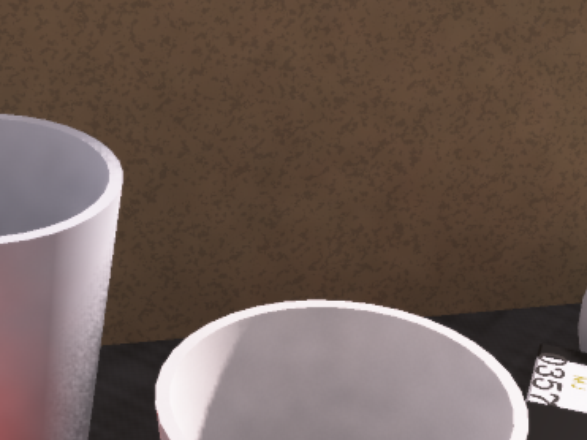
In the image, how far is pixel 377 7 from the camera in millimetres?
441

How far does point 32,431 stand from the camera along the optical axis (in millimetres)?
349

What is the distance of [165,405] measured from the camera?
31.2cm

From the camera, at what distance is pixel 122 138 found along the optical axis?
44.0cm

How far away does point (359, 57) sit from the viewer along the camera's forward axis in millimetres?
447

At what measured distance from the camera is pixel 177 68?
43.4 centimetres

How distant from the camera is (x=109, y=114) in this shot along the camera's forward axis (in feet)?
1.427

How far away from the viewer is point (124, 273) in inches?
18.15

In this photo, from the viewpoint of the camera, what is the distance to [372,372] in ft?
1.161
